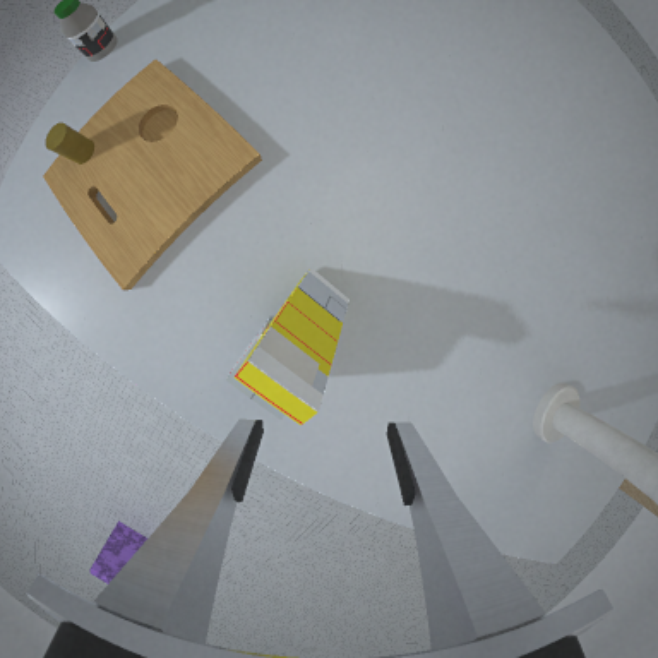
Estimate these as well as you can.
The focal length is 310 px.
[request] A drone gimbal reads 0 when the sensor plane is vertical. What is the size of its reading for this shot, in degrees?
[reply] ~78 degrees.
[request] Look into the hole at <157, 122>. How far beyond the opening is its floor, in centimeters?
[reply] ~1.2 cm.
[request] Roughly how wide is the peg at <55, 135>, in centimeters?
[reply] ~2.9 cm.
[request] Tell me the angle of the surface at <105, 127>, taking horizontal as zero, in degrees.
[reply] ~0 degrees.
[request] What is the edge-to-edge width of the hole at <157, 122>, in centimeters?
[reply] ~4.5 cm.
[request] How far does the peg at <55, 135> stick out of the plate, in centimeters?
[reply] ~5.5 cm.
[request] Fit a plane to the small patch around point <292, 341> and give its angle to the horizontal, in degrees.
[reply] ~64 degrees.
